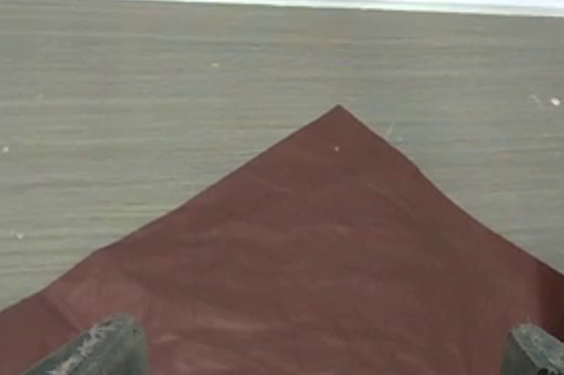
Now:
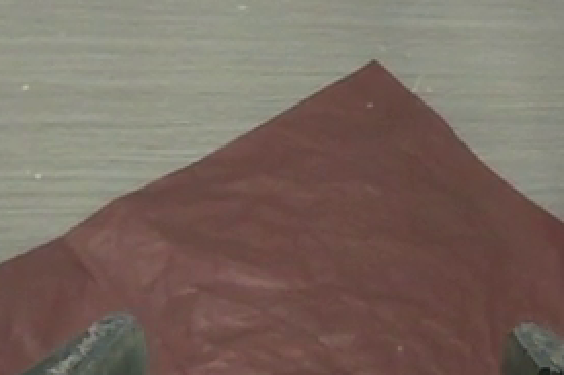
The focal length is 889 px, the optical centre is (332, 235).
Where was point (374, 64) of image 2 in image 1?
[338, 109]
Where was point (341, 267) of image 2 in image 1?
[320, 313]
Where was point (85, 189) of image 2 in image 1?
[67, 246]
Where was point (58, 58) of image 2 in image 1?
[37, 119]
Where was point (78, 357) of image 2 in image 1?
on the gripper
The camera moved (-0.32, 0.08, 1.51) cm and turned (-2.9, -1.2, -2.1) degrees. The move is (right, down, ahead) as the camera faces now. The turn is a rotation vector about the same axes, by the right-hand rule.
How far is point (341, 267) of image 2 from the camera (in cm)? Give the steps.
Match in image 1: (320, 313)
Lens distortion: small
With the camera's turn undone = (320, 313) rotated by (2.9, 1.2, 2.1) degrees = (337, 268)
Parallax in x = 337 - 341 = -4 px, too small to triangulate
Estimated depth ~ 55.7 cm
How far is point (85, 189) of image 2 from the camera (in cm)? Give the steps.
Match in image 1: (67, 246)
Lens distortion: small
With the camera's turn undone = (67, 246) rotated by (2.9, 1.2, 2.1) degrees = (88, 192)
Parallax in x = 88 - 85 = 3 px, too small to triangulate
Estimated depth ~ 54.9 cm
